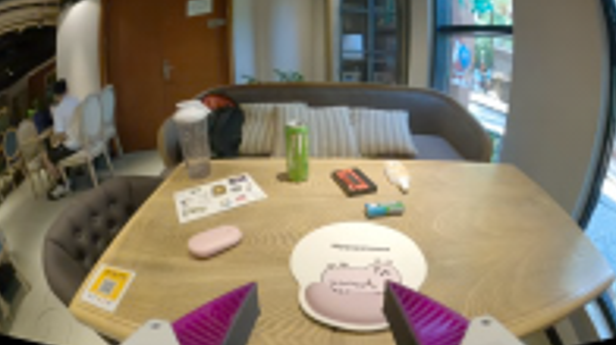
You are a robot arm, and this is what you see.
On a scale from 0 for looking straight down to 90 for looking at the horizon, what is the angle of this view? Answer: 64°
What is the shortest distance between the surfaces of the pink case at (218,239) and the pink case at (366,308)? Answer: 169 millimetres
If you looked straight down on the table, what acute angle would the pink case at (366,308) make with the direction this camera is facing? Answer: 69°
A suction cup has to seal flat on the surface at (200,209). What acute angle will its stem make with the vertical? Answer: 0°
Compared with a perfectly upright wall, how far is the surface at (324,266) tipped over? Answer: 88°
